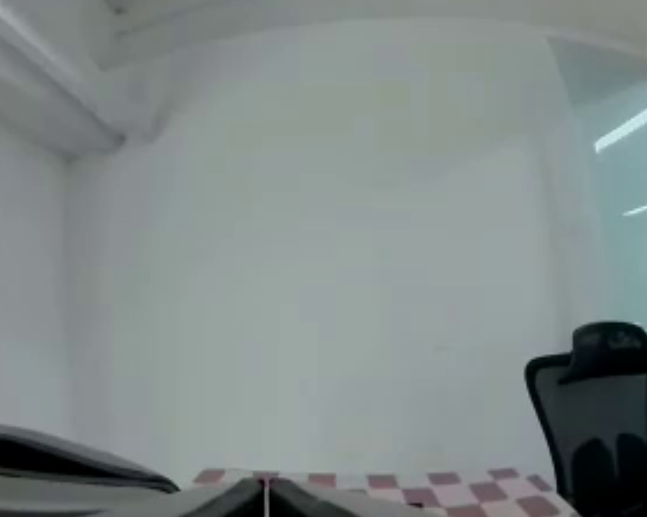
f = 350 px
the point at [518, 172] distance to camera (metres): 1.44
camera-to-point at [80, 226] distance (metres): 1.46
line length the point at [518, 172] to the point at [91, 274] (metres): 1.96
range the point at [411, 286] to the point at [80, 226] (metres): 1.55
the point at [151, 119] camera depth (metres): 1.53
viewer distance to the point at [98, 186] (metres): 1.49
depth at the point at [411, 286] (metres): 1.38
